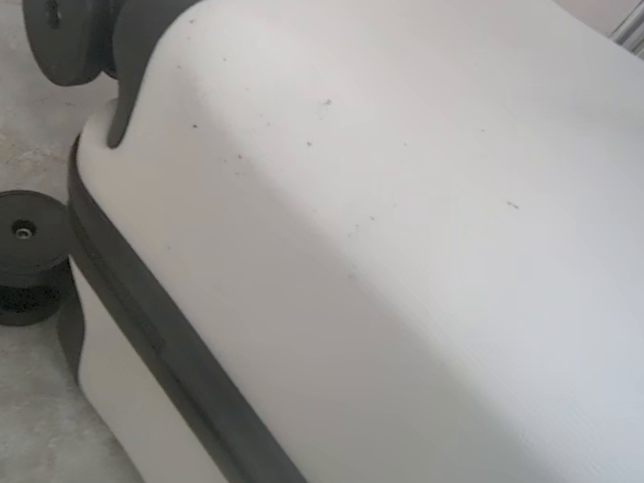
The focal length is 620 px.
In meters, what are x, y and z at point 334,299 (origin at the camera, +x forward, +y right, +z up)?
(0.153, 0.002, -0.013)

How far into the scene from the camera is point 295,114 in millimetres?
166

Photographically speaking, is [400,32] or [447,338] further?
[400,32]

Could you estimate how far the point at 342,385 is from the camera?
15.7 cm

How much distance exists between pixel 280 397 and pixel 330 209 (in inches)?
2.07

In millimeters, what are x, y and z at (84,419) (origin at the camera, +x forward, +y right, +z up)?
(308, -120, -82)

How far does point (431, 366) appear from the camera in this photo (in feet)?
0.463

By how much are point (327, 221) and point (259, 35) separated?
0.064m

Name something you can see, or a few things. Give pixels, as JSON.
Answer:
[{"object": "black seam band", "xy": [191, 370]}]

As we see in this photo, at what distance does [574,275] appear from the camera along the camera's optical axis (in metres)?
0.159

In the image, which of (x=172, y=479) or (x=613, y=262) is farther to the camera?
(x=172, y=479)

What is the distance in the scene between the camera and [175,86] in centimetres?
18.1

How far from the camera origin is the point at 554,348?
0.467 feet

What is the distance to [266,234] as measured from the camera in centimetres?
16.5

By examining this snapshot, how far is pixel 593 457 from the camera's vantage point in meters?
0.131

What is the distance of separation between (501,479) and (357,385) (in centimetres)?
3.6

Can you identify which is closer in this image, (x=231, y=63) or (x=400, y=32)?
(x=231, y=63)

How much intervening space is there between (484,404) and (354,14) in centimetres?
13.6
